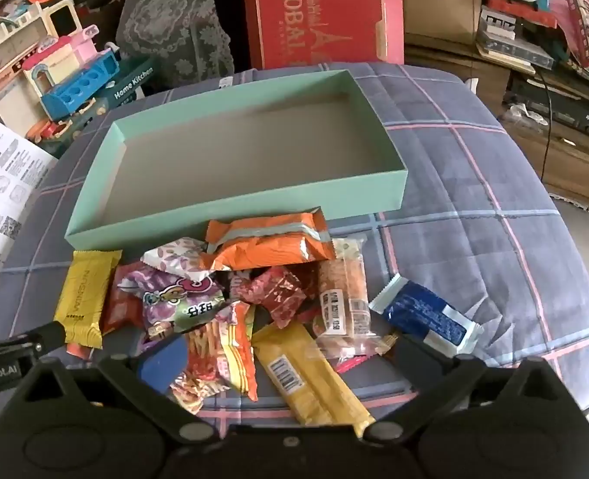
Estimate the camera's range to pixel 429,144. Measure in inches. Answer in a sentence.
In camera coordinates, pixel 429,144 has a depth of 15.7 inches.
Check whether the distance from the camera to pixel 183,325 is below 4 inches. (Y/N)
N
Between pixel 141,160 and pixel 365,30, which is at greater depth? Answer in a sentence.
Ranking pixel 141,160 and pixel 365,30 by depth, the farther comes out as pixel 365,30.
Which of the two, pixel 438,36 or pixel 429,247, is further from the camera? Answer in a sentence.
Of the two, pixel 438,36 and pixel 429,247, the farther is pixel 438,36.
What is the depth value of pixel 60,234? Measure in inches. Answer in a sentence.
The z-distance from the camera to pixel 60,234 is 15.2 inches.
